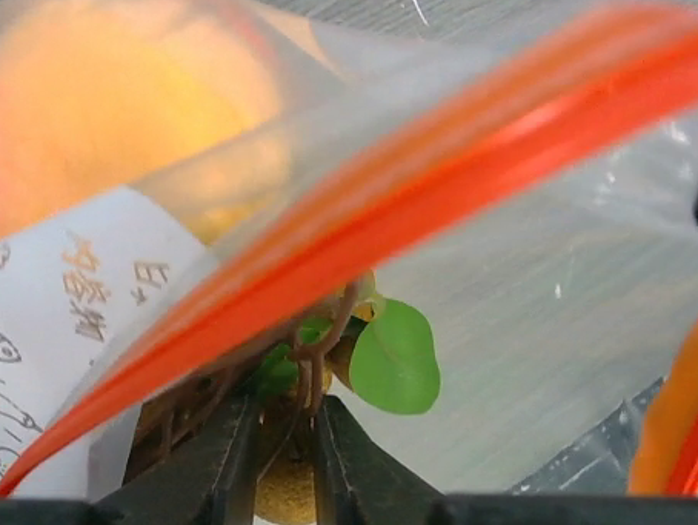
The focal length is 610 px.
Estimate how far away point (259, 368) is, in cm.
14.1
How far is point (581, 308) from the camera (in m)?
0.354
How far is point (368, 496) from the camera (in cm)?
8.3
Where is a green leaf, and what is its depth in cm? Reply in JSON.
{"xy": [394, 376], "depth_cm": 14.7}
